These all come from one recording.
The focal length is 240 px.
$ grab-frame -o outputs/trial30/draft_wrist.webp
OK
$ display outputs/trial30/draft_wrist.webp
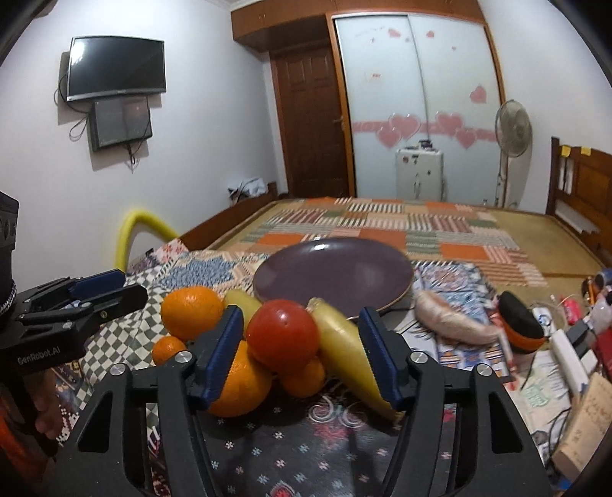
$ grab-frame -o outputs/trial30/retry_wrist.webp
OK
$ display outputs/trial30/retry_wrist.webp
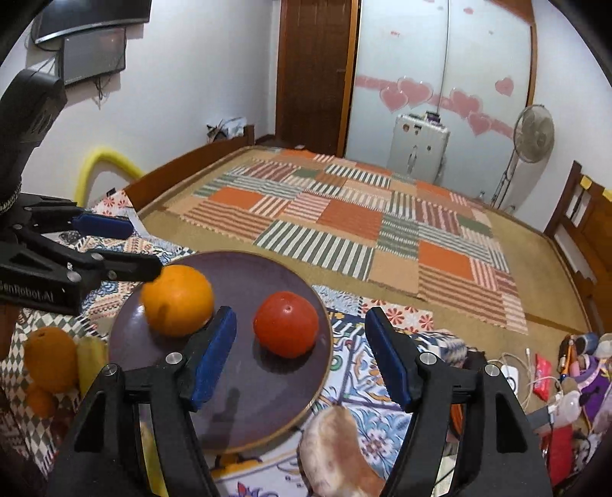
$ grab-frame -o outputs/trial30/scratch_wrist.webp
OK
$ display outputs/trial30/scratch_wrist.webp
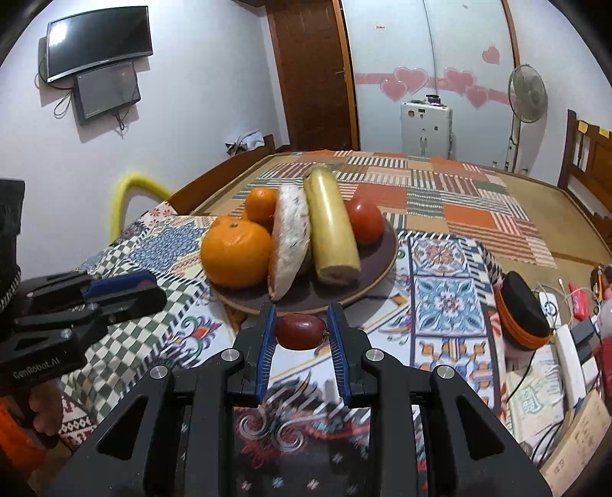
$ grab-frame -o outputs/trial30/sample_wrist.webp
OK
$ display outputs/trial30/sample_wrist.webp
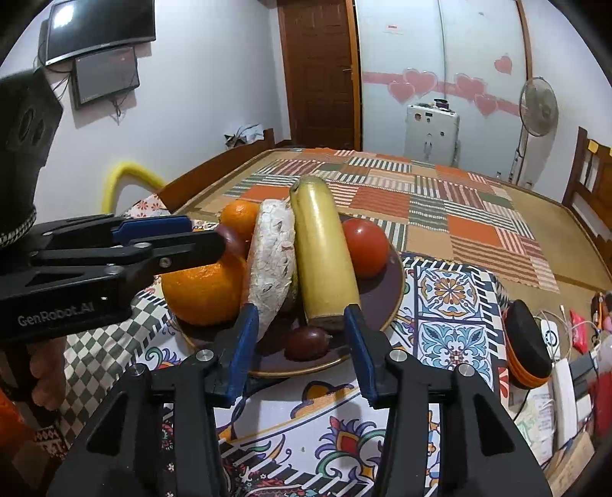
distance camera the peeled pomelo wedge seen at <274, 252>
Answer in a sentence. From the lens, the peeled pomelo wedge seen at <274, 252> is about 130 millimetres away.
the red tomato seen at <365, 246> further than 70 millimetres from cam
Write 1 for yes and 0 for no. 1
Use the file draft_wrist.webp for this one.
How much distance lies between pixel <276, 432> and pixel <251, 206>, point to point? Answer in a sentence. Measured in 3D, the distance from pixel <276, 432> to pixel <251, 206> is 1220 millimetres.
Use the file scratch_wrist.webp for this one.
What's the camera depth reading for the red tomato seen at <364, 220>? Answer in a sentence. The camera sees the red tomato seen at <364, 220> at a depth of 214 millimetres.
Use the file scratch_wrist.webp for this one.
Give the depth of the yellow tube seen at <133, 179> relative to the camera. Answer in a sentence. The estimated depth of the yellow tube seen at <133, 179> from the camera is 1075 millimetres.
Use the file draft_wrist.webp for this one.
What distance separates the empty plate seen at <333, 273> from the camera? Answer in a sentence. From the lens, the empty plate seen at <333, 273> is about 305 millimetres away.
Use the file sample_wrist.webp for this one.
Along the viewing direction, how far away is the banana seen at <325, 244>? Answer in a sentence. The banana seen at <325, 244> appears at a camera distance of 147 millimetres.
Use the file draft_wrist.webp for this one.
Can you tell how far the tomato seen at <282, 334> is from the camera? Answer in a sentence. The estimated depth of the tomato seen at <282, 334> from the camera is 130 millimetres.
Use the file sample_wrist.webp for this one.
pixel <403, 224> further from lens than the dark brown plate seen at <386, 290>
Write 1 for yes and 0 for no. 1
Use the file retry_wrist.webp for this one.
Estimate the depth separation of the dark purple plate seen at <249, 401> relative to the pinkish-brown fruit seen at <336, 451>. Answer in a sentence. Relative to the camera, the dark purple plate seen at <249, 401> is deeper than the pinkish-brown fruit seen at <336, 451> by 32 millimetres.
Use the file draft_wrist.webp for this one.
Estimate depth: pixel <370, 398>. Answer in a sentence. The depth of pixel <370, 398> is 129 millimetres.
